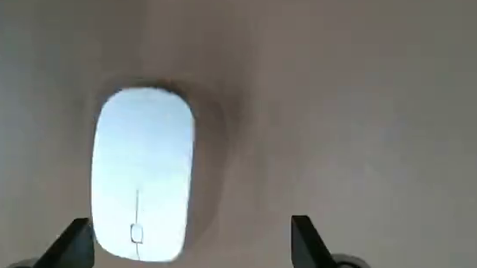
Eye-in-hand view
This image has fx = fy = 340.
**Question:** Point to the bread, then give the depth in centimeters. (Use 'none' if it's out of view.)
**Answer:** none

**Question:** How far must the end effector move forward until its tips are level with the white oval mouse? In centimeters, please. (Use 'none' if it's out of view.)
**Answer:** 2.6 cm.

